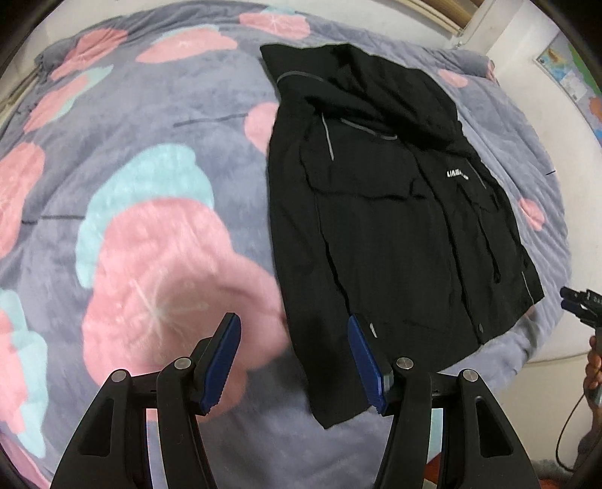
which is deeper pixel (x=216, y=359) or pixel (x=309, y=337)
A. pixel (x=216, y=359) B. pixel (x=309, y=337)
Answer:
B
Does the camera see pixel (x=456, y=299) at a greater distance than pixel (x=99, y=210)?
A. No B. Yes
Answer:
B
which one closer to camera, pixel (x=288, y=414) or pixel (x=294, y=79)?
A. pixel (x=294, y=79) B. pixel (x=288, y=414)
Answer:
B
Distance of pixel (x=352, y=295) from the lens?
A. 20 cm B. 13 cm
Answer:
A
